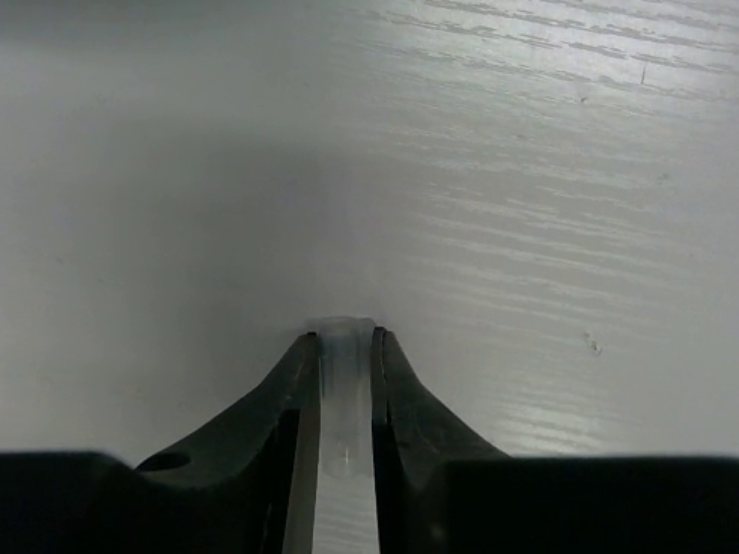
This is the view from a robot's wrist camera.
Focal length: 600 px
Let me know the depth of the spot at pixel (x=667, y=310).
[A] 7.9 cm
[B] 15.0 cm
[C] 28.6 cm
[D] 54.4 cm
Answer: B
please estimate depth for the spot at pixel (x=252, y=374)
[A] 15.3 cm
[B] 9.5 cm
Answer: A
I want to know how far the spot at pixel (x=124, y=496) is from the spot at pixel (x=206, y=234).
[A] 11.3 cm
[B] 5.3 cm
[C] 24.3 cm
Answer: A
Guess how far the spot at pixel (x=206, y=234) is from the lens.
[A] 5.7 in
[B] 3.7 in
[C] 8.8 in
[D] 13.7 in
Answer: A
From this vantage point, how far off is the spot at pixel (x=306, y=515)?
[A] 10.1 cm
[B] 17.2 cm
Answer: A
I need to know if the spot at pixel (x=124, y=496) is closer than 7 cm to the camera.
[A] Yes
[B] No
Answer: A
